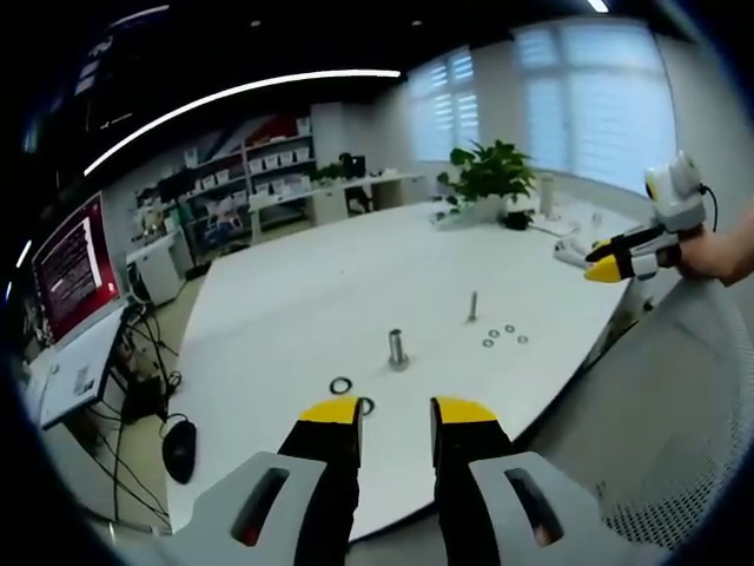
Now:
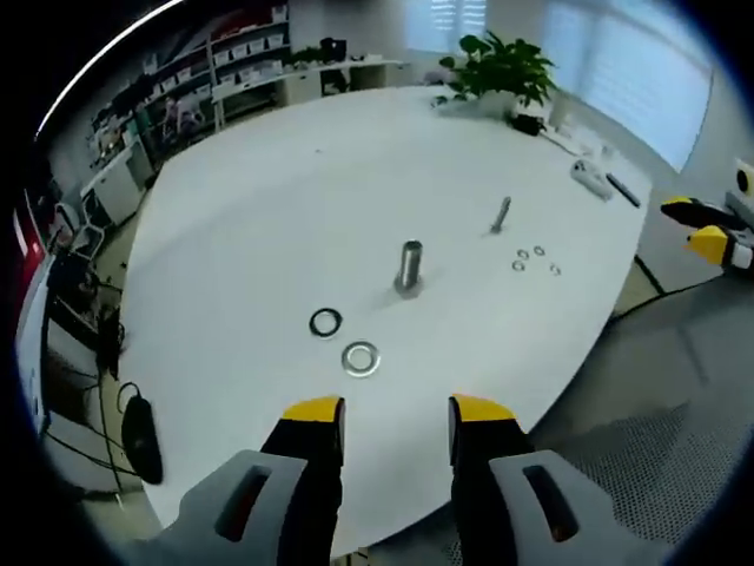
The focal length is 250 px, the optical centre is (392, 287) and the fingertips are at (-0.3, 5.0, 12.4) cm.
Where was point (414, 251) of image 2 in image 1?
[396, 336]
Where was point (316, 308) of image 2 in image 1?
[334, 377]
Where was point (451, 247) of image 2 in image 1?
[434, 334]
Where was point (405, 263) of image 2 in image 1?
[393, 345]
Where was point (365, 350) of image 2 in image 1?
[366, 403]
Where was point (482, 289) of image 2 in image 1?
[455, 362]
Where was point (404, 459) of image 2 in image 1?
[391, 473]
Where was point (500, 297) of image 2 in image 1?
[469, 366]
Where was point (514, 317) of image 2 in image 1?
[480, 379]
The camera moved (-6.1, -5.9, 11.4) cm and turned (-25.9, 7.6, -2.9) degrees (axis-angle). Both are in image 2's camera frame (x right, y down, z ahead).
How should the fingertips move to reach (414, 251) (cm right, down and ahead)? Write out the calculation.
Match in image 1: (396, 336)
Lens distortion: small
Without the rotation = (396, 336) rotated by (25.9, -7.6, 2.9) degrees = (362, 220)
Parallax in x = 362 − 414 = -52 px
Pixels from centre = 362 − 392 = -30 px
Depth = (focal length × move right − pixels from centre × move ahead) / parallax = (250 × (-6.1) − (-30) × 11.4) / (-52) = (-1525 − (-342)) / (-52) = -1183 / (-52) = 22.8 cm
Right of the camera = (x − centre x) × depth / focal length = (414 − 392) × 22.8 / 250 = 2.0 cm
Down from the camera = (y − centre y) × depth / focal length = (251 − 287) × 22.8 / 250 = -3.3 cm
Offset = (right, down, depth) − fingertips = (2.0, -3.3, 22.8) − (-0.3, 5.0, 12.4) = (2.3, -8.3, 10.4) cm
Between the fingers? no
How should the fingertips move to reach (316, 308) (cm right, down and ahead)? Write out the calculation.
Match in image 1: (334, 377)
Lens distortion: too large to triangulate
Estimated depth ≈ 26.5 cm
Right of the camera ≈ -8.4 cm
Down from the camera ≈ 2.3 cm
Offset = (right, down, depth) − fingertips = (-8.4, 2.3, 26.5) − (-0.3, 5.0, 12.4) = (-8.1, -2.7, 14.1) cm
Between the fingers? no
